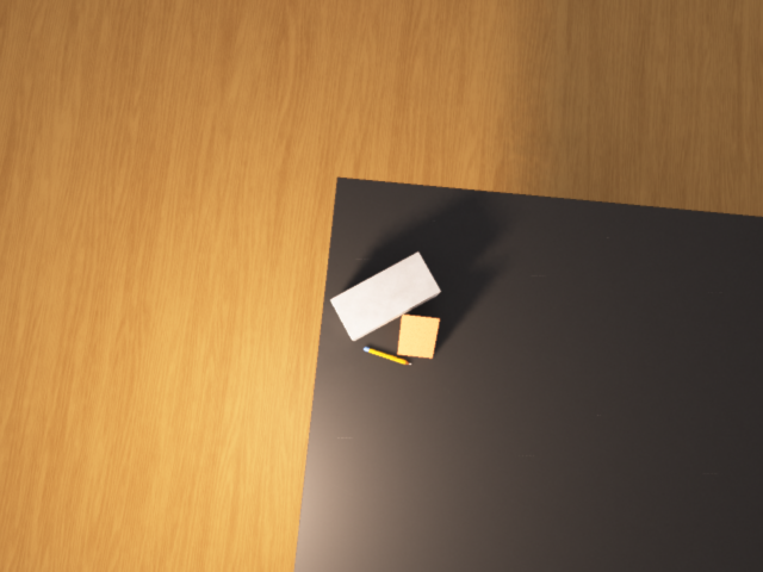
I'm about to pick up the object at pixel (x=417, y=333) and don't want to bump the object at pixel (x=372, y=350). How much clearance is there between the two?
0.7 cm
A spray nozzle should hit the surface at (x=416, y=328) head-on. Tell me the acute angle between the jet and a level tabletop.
44°
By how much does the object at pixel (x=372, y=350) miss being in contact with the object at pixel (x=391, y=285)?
2.1 cm
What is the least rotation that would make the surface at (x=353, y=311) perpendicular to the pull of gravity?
0°
